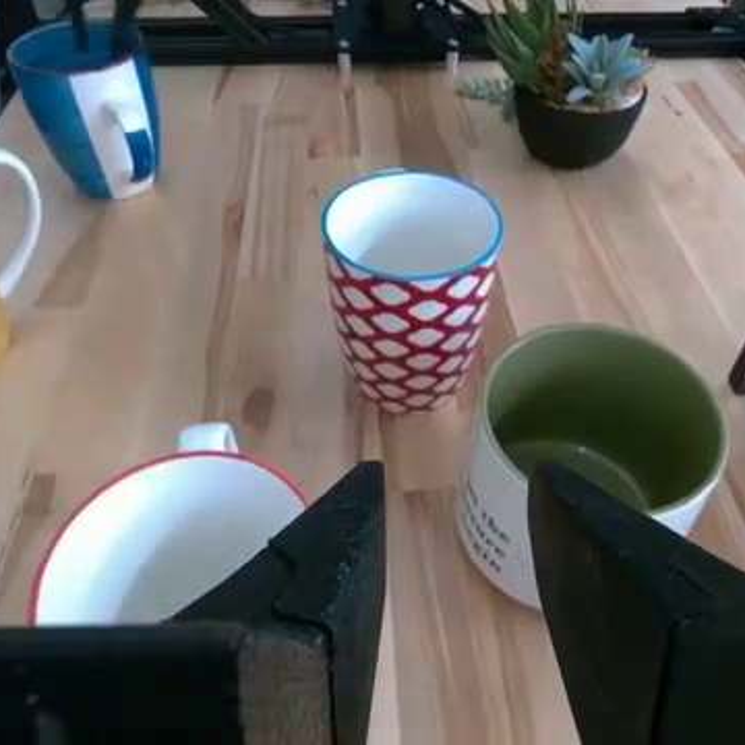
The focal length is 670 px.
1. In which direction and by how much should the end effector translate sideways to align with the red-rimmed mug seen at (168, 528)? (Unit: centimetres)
Left: 9.1 centimetres.
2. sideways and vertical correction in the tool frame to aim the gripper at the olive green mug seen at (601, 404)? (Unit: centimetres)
Right: 8.4 centimetres; down: 6.8 centimetres.
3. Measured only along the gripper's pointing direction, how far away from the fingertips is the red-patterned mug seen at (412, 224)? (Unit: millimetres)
Roughly 257 millimetres.
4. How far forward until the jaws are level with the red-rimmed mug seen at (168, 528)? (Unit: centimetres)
Roughly 10.4 centimetres.
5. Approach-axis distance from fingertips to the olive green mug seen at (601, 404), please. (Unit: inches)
Roughly 7.7 inches.
